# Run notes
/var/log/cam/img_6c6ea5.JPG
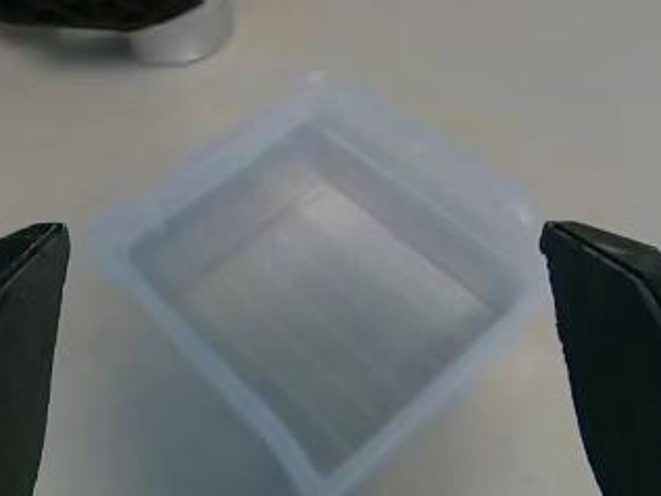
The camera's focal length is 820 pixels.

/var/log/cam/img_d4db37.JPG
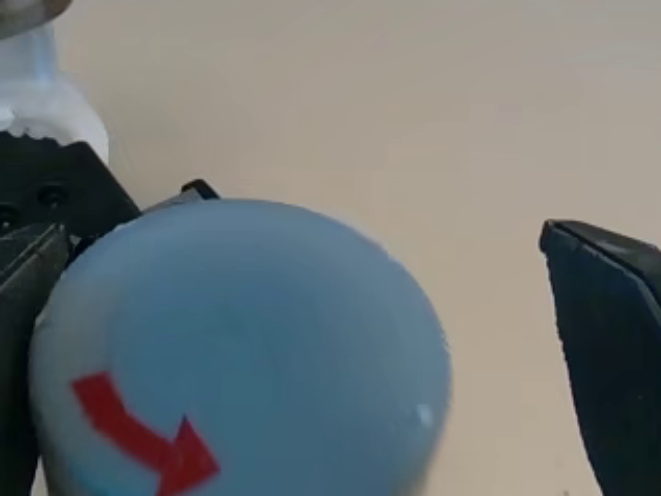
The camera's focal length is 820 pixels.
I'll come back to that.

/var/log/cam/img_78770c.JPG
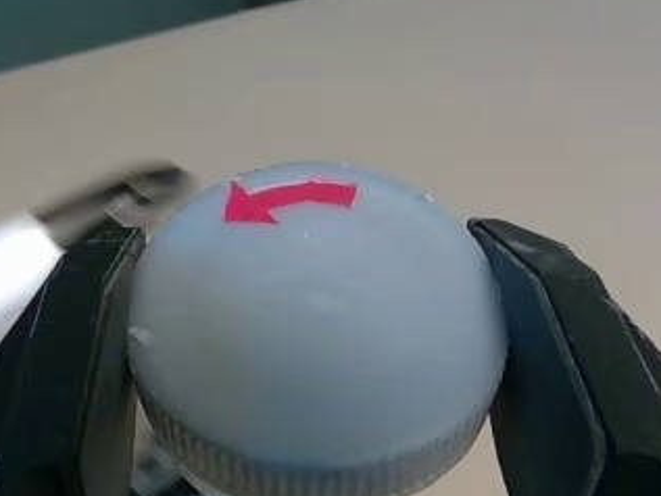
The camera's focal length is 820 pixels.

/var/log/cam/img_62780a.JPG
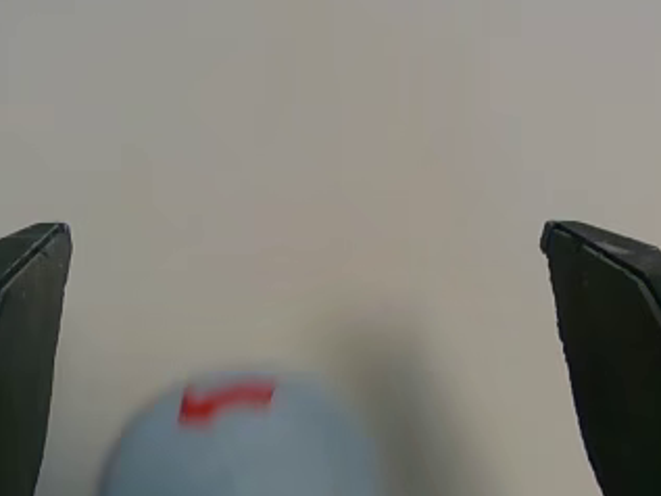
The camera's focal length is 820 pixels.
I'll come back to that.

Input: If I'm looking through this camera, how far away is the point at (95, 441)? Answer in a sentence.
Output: As far as I can tell, the point at (95, 441) is 17.5 cm from the camera.
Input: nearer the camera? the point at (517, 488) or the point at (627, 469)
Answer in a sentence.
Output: Checking the point at (517, 488) against the point at (627, 469), the one with less depth is the point at (627, 469).
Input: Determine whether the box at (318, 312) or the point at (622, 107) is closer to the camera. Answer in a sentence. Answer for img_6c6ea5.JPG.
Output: From the camera's viewpoint, the closer of the box at (318, 312) and the point at (622, 107) is the box at (318, 312).
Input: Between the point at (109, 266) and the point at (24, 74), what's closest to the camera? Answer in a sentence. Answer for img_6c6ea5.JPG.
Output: Comparing the point at (109, 266) and the point at (24, 74), the smaller distance from the camera belongs to the point at (109, 266).
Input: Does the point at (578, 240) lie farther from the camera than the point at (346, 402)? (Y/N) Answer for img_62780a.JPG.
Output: N
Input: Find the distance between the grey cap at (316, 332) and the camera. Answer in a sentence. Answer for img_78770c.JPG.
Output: The grey cap at (316, 332) lies at roughly 10.4 cm from the camera.
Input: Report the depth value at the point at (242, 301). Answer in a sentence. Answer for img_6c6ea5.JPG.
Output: Relative to the camera, the point at (242, 301) sits at a depth of 29.1 cm.
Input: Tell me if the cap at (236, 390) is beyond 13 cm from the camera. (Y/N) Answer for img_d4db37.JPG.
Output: N
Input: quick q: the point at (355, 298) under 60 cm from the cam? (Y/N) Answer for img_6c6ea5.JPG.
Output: Y
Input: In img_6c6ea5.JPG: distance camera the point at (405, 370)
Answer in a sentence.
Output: The photo places the point at (405, 370) at a depth of 27.0 cm.
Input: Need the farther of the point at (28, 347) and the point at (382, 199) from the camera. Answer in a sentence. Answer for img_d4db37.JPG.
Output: Between the point at (28, 347) and the point at (382, 199), the object deeper in the scene is the point at (382, 199).
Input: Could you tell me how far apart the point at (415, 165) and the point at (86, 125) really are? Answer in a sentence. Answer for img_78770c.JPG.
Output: The estimated distance from the point at (86, 125) to the point at (415, 165) is 27.5 cm.
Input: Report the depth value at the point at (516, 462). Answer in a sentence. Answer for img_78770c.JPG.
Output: Relative to the camera, the point at (516, 462) sits at a depth of 10.7 cm.
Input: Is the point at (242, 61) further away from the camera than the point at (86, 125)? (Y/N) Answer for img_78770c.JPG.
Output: Y
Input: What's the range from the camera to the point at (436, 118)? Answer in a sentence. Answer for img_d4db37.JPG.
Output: The estimated depth of the point at (436, 118) from the camera is 47.5 cm.
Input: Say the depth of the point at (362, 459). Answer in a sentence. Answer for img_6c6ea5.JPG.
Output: The point at (362, 459) sits 25.1 cm from the camera.
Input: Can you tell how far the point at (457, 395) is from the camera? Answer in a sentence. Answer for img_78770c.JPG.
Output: The point at (457, 395) sits 10.5 cm from the camera.
